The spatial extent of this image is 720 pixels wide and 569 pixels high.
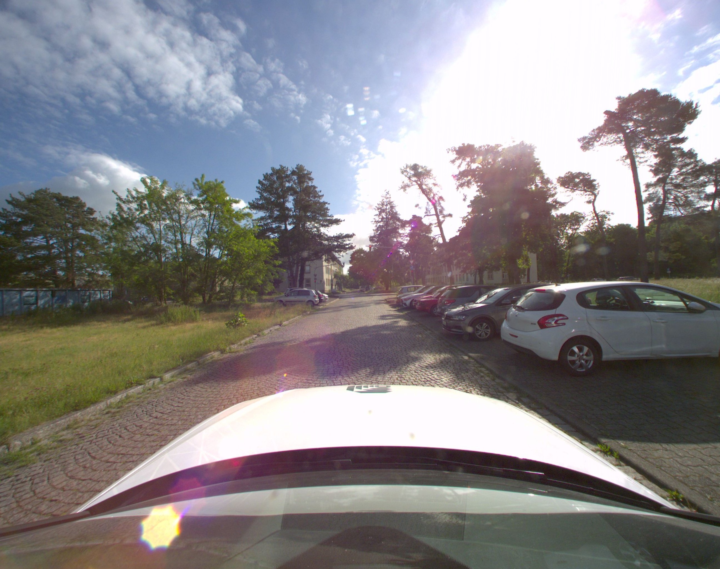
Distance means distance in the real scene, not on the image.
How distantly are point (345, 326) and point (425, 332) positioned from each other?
307cm

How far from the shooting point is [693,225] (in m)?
40.8

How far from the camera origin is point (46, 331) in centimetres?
1098

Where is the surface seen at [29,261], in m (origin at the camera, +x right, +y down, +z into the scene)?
(-48.62, -3.12, 39.05)

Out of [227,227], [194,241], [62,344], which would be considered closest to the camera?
[62,344]

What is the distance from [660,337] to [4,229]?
6549cm

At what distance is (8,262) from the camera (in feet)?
121

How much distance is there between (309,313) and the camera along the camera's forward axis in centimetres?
1739

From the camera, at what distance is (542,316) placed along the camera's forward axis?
4653mm

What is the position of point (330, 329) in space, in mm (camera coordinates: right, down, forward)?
(-1251, 1654, 9736)

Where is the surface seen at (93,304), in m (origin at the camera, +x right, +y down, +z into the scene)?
(-16.93, 1.35, 16.78)

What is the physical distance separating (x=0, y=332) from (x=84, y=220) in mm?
56421

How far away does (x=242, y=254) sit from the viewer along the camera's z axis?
2165 centimetres

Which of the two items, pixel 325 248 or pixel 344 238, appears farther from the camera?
pixel 344 238

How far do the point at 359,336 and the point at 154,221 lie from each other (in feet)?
61.5

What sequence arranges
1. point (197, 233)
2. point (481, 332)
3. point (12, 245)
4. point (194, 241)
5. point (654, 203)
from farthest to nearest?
point (654, 203) → point (12, 245) → point (194, 241) → point (197, 233) → point (481, 332)

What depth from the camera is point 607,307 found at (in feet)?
14.9

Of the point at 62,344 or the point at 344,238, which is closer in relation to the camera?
the point at 62,344

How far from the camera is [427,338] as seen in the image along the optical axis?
7.82 meters

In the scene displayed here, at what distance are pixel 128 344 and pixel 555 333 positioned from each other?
34.3ft

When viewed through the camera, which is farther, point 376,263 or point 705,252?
point 705,252

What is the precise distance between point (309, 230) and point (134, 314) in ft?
115

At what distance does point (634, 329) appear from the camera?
4369mm
